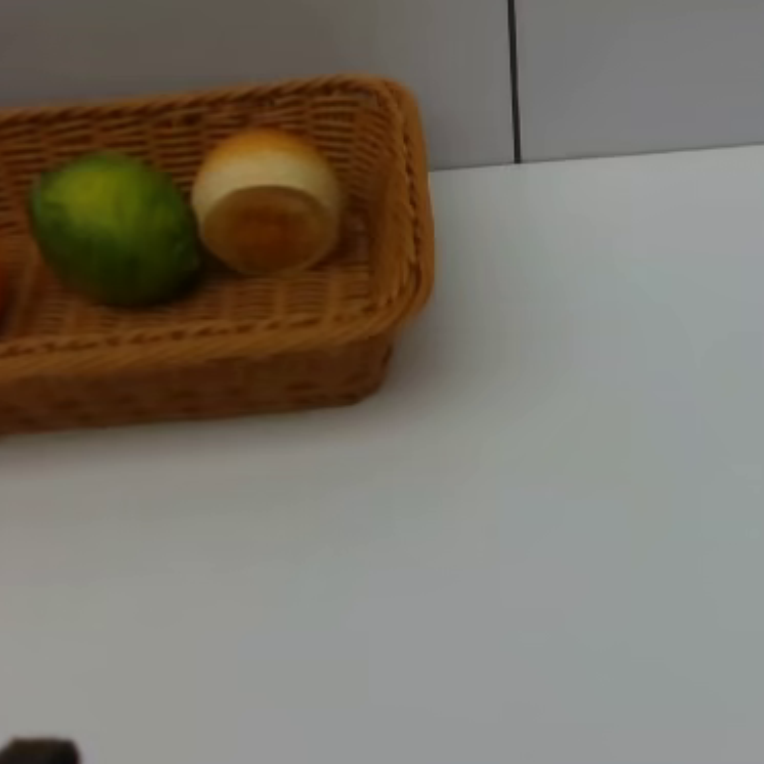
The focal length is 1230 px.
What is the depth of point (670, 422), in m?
0.528
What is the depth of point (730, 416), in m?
0.528
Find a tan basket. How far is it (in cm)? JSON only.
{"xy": [265, 343], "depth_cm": 48.6}
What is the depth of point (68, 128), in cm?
62.8
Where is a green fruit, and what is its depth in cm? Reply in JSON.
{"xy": [111, 220], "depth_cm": 55.4}
